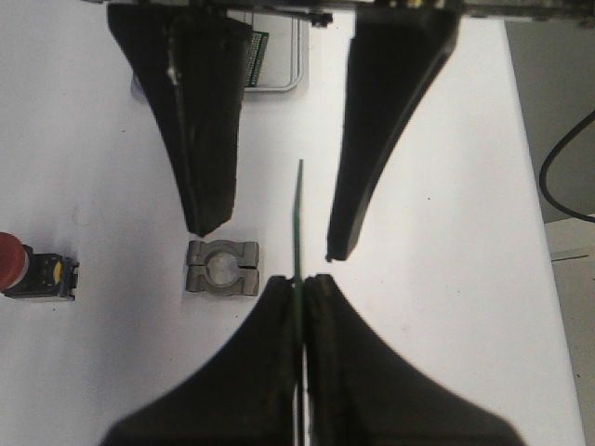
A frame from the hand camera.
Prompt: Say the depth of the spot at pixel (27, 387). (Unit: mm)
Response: Looks like 323 mm.

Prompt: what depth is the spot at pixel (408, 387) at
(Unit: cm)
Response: The camera is 6.7 cm from the spot at pixel (408, 387).

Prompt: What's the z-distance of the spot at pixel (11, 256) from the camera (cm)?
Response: Depth: 27.6 cm.

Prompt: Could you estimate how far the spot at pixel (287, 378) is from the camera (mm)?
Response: Close to 80 mm.

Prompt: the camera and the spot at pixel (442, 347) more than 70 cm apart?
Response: no

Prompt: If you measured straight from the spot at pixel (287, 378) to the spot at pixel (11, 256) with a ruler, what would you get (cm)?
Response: Straight line: 26.0 cm.

